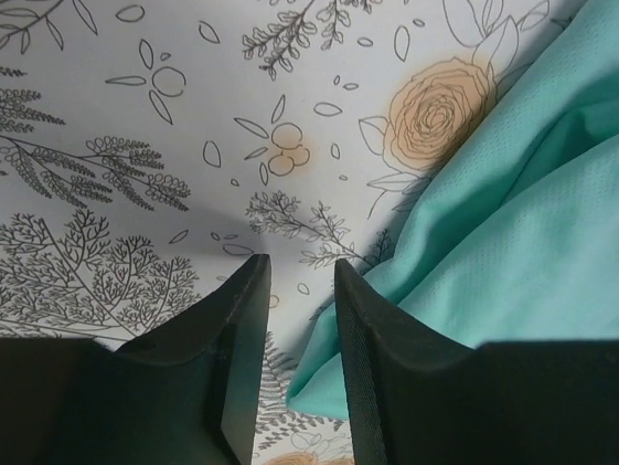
finger-to-teal cloth located at (533, 240) gap: 79 millimeters
